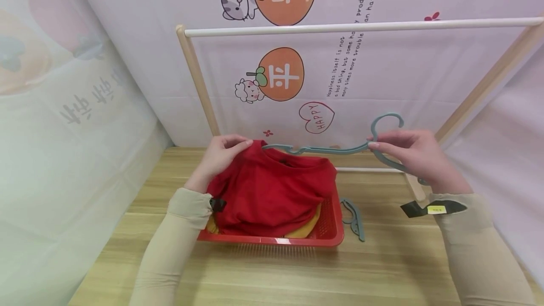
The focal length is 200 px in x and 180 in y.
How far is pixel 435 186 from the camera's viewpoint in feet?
1.110

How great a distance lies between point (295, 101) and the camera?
0.608m

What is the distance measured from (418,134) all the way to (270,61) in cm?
37.5

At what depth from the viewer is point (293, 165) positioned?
0.472 m

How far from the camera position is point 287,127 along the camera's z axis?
68.5cm

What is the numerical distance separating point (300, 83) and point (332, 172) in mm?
285

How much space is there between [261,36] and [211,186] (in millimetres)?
429

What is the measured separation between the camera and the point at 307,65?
517mm

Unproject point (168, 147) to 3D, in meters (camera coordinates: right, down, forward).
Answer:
(-0.399, -0.024, 0.817)

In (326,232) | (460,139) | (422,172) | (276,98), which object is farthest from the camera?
(460,139)

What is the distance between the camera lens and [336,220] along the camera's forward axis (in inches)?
17.52

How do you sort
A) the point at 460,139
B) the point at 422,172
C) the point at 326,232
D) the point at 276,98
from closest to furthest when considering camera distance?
1. the point at 422,172
2. the point at 326,232
3. the point at 276,98
4. the point at 460,139

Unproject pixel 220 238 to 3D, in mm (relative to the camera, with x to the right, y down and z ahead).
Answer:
(-105, 214, 455)

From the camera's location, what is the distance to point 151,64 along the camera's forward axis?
60.9 centimetres

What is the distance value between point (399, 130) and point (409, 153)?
48 mm

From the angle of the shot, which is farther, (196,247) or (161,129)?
(161,129)

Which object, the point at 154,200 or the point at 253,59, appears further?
the point at 154,200

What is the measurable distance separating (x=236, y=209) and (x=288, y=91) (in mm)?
382

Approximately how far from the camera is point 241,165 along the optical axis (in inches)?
18.95

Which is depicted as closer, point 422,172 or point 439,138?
point 422,172

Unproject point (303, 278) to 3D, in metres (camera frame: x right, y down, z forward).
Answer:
(0.081, 0.311, 0.448)

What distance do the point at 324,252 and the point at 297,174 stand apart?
22.8cm

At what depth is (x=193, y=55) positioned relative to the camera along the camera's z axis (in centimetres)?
40.8
